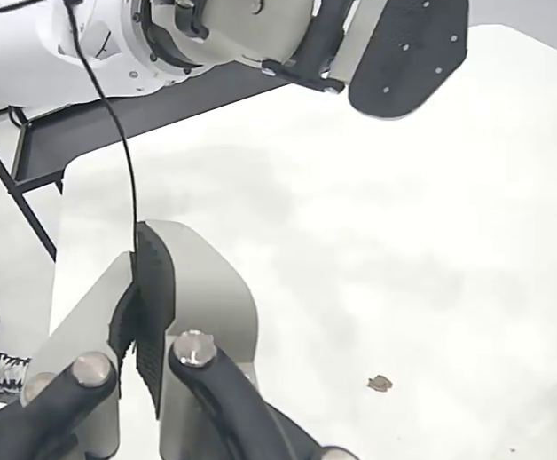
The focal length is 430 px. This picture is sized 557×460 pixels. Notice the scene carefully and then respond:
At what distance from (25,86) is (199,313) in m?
0.326

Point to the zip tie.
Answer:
(124,150)

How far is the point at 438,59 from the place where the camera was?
0.208 metres

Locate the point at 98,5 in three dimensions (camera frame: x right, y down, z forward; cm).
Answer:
(-13.2, -16.6, 29.7)

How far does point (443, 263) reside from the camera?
36.2 centimetres

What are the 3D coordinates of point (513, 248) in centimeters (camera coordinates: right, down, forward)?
(16.6, 1.6, 36.6)

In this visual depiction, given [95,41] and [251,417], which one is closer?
[251,417]

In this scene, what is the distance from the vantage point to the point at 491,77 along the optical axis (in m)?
0.519

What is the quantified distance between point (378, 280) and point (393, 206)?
80mm

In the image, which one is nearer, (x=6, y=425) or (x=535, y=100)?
(x=6, y=425)

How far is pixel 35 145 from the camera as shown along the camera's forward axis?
0.922 meters

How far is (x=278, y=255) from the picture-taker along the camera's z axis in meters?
0.380

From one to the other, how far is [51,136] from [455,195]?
0.886 m

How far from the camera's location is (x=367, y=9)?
0.206 m

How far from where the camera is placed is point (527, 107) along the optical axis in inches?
18.76

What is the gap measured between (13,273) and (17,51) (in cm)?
114.6

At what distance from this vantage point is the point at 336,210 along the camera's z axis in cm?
41.0

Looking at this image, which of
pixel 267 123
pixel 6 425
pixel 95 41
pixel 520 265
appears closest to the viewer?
pixel 6 425
